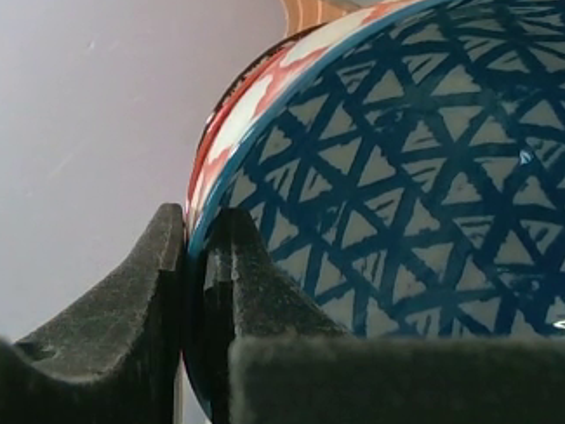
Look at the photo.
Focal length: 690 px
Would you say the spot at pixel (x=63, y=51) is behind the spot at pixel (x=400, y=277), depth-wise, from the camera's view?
Yes.
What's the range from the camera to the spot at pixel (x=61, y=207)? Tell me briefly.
It's roughly 67.1 cm from the lens.
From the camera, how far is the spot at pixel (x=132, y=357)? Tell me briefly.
I'd estimate 7.1 cm.
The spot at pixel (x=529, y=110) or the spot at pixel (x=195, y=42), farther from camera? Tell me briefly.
The spot at pixel (x=195, y=42), it's more distant.
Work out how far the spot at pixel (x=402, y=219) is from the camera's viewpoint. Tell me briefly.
Estimated at 19.4 cm.
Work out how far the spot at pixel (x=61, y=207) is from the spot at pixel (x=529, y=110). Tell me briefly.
Best guess: 56.5 cm.
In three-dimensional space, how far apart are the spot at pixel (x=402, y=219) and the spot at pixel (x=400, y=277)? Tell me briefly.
roughly 1.6 cm
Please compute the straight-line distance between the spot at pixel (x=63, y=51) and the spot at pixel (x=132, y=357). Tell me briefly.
62.4 cm
